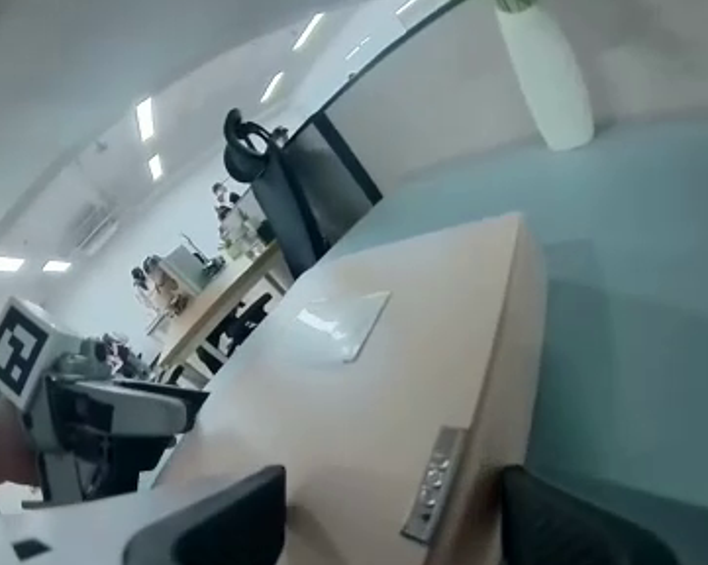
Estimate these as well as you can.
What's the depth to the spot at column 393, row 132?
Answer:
approximately 0.607 m
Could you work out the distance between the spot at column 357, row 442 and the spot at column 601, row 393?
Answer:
approximately 0.123 m
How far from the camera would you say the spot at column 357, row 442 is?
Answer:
approximately 0.095 m
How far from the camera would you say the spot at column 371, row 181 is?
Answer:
approximately 0.779 m
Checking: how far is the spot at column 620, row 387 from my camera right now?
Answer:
approximately 0.105 m
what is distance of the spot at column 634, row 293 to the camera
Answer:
approximately 0.133 m
